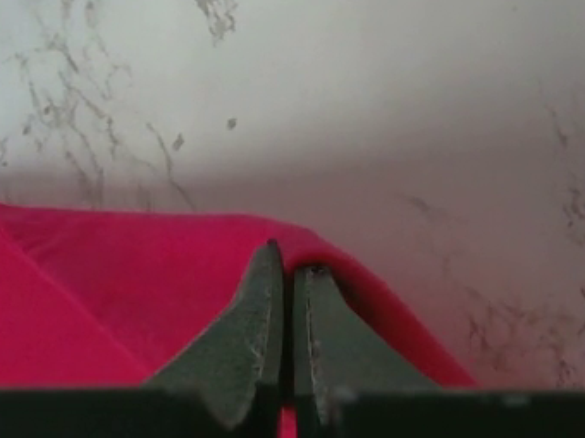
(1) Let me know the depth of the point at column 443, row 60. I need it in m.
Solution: 0.220 m
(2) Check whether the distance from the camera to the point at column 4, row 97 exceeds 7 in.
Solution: Yes
